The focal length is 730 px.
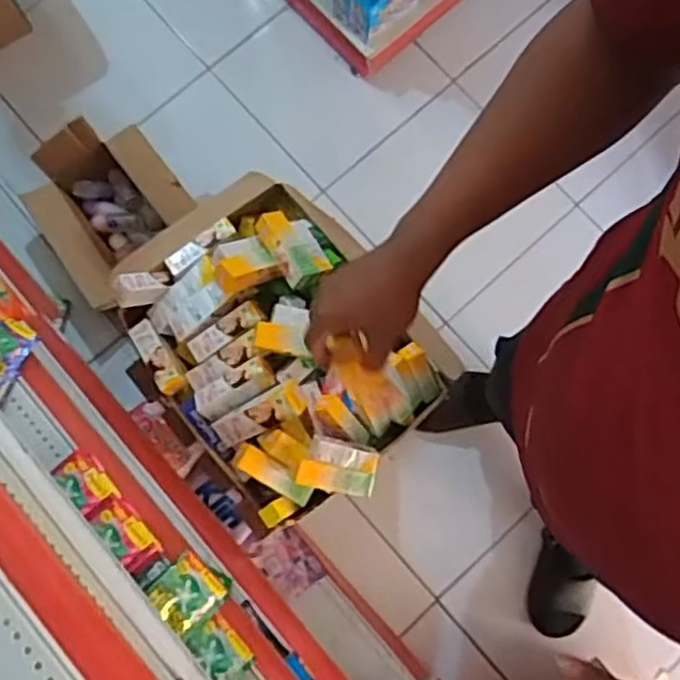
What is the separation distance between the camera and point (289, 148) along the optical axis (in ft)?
5.276

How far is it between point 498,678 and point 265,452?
80.5cm

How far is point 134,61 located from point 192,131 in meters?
0.219

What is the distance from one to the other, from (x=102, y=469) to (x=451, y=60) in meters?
1.218

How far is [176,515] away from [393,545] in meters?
0.582

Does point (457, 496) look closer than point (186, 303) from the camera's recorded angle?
No

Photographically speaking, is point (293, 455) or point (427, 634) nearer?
point (293, 455)

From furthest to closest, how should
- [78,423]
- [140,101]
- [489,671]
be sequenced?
[140,101] > [489,671] > [78,423]

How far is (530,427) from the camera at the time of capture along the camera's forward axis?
0.638 metres

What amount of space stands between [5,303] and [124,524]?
0.452m

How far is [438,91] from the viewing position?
1645 mm

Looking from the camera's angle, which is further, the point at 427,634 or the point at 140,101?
the point at 140,101

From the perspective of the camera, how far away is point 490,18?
162.3 centimetres

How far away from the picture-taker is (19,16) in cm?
163.9

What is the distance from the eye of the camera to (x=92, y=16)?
1673 millimetres

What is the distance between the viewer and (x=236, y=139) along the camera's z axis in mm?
1619

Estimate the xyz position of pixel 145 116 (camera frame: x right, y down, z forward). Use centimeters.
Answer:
(-43.5, -50.0, 161.3)

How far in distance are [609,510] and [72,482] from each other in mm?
600

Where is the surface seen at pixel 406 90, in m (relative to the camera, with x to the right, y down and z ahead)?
(0.151, -0.567, 1.635)

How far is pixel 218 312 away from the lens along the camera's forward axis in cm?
96.3

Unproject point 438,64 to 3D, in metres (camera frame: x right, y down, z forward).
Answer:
(0.224, -0.626, 1.634)

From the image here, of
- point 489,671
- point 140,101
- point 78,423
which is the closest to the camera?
point 78,423

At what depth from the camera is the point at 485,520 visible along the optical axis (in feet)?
5.028
